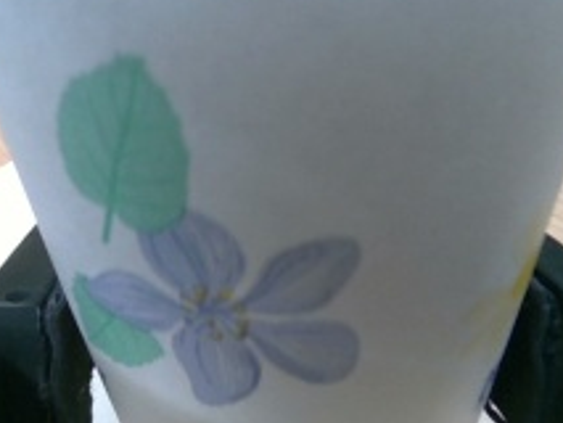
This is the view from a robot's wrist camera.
### Can you measure the pale purple flower at pixel (x=228, y=305) to pixel (x=432, y=152)? Reply in plain English. Answer 'can't see it' if you can't see it.
Between the pale purple flower at pixel (x=228, y=305) and pixel (x=432, y=152), the distance is 2.2cm.

### depth of pixel (x=157, y=366)
Reply in plain English.
Relative to the camera, pixel (x=157, y=366) sits at a depth of 6.0cm.

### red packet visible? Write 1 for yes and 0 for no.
0

